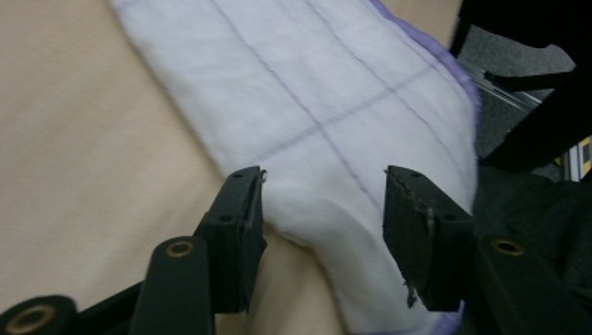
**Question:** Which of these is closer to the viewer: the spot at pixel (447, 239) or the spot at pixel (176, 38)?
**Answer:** The spot at pixel (447, 239).

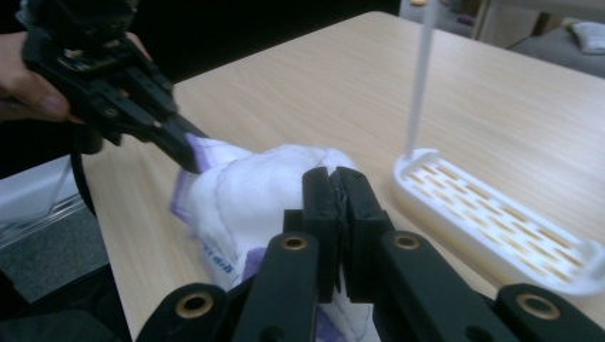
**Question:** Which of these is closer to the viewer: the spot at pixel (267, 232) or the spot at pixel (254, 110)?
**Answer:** The spot at pixel (267, 232).

